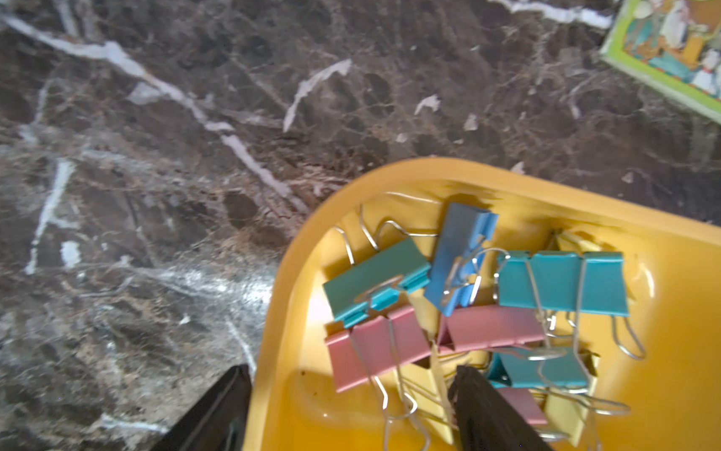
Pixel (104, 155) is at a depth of 0.12 meters.
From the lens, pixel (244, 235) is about 0.14 meters away.
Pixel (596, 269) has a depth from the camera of 0.13 meters.
